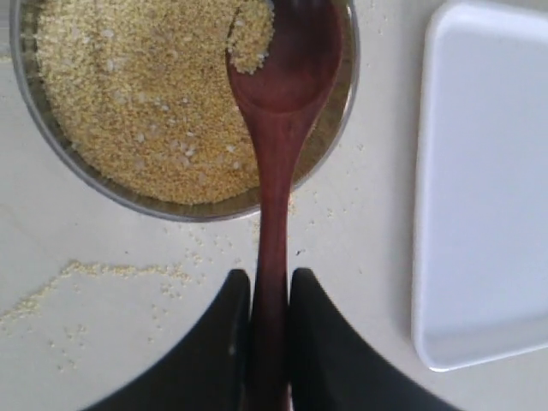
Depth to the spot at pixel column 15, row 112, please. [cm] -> 20.0 centimeters
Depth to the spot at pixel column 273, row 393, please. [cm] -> 9.4 centimeters
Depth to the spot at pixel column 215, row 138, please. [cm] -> 19.5 centimeters
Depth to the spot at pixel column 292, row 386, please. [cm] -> 10.1 centimeters
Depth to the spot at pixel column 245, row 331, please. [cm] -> 9.7 centimeters
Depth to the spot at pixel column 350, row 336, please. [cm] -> 8.4 centimeters
